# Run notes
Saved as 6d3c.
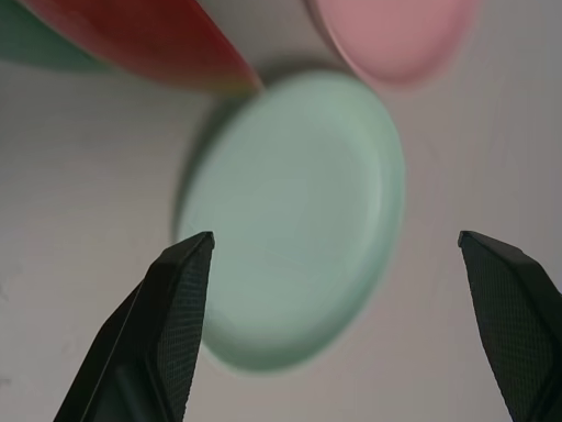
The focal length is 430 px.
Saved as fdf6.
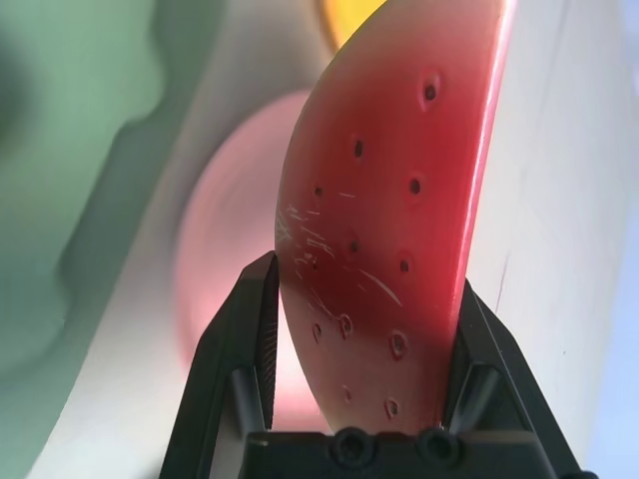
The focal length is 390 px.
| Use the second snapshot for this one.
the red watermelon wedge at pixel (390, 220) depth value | 3.4 in |
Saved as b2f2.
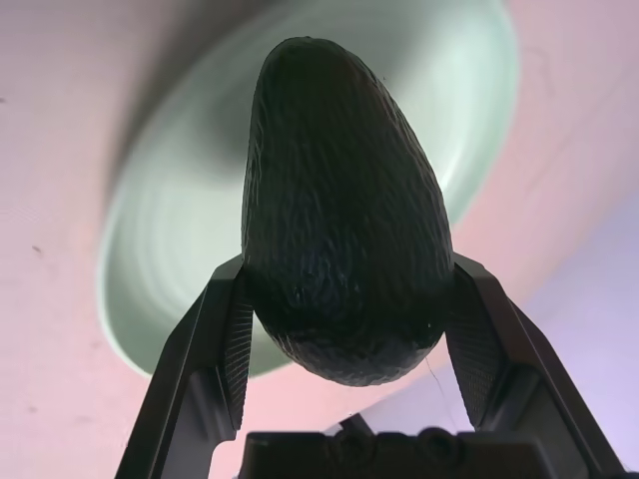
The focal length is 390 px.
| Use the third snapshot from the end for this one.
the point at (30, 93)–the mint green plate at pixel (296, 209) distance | 6.2 in |
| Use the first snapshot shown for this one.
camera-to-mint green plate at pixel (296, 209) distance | 11.1 in |
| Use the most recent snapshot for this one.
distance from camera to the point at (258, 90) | 3.9 in |
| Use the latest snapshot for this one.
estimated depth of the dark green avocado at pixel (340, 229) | 3.5 in |
